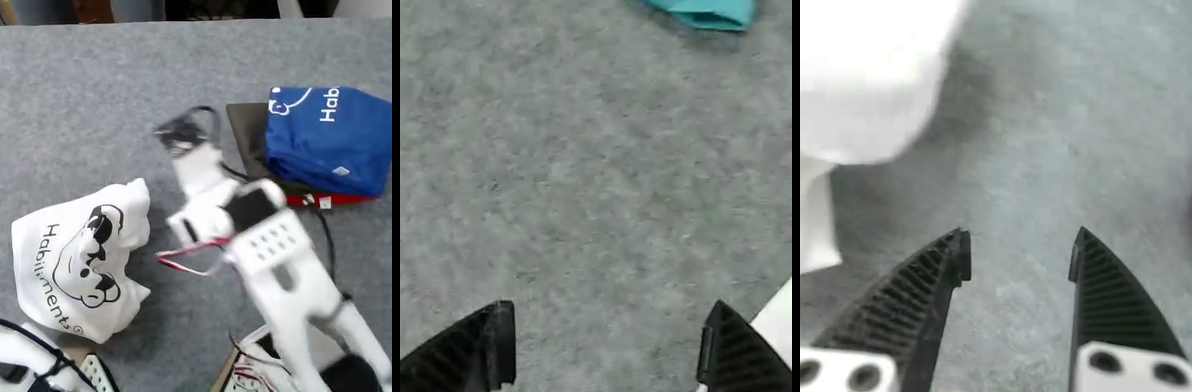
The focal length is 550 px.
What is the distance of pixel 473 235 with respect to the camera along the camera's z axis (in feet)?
0.755

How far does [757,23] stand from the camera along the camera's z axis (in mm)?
246

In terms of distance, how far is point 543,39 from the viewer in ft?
0.791

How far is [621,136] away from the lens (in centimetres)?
23.8

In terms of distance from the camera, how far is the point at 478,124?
0.236 meters

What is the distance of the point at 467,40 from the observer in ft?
0.786

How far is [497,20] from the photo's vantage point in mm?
241

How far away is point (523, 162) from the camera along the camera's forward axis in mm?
235

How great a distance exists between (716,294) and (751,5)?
11.7 centimetres

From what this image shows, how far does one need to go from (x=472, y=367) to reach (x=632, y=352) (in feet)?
0.437

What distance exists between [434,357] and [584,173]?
0.459 feet

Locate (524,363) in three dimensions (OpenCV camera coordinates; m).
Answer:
(-0.030, 0.070, 0.225)

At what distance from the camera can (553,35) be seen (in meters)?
0.241

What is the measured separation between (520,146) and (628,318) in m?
0.085

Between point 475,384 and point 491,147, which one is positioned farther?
point 491,147

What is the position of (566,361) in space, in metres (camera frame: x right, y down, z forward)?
(-0.012, 0.068, 0.226)

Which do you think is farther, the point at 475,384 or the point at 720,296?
the point at 720,296

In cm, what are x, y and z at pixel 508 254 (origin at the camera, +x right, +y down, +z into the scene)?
(-3.7, 2.5, 23.0)

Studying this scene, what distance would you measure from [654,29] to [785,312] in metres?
0.127

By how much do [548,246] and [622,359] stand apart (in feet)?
0.182
